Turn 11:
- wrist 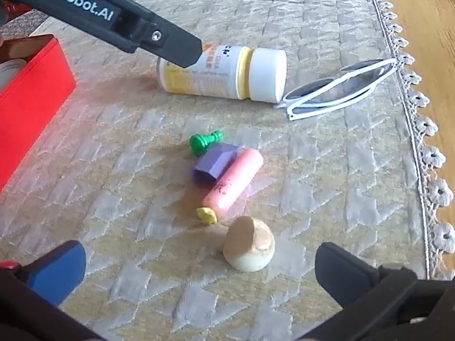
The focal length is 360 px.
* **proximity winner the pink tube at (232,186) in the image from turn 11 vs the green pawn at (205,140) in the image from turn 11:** the pink tube
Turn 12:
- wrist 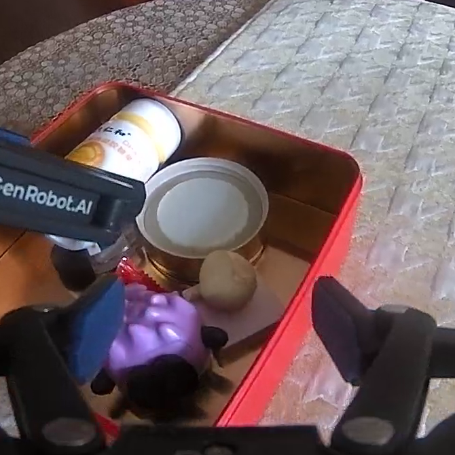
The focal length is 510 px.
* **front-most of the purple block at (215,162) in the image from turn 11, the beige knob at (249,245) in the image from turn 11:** the beige knob
